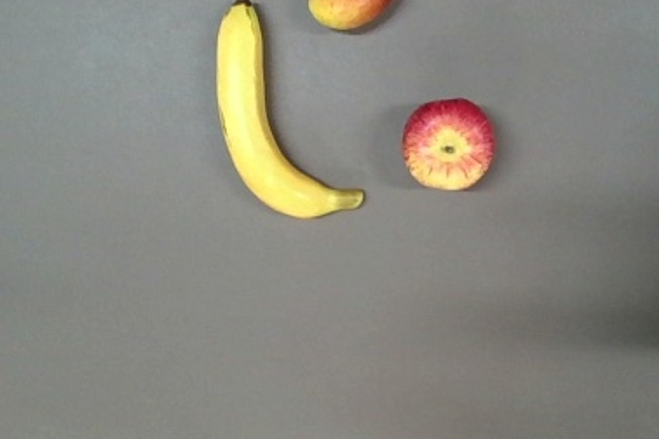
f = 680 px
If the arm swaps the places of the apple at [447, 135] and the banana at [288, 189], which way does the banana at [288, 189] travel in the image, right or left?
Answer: right
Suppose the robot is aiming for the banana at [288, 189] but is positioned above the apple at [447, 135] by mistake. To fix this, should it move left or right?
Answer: left
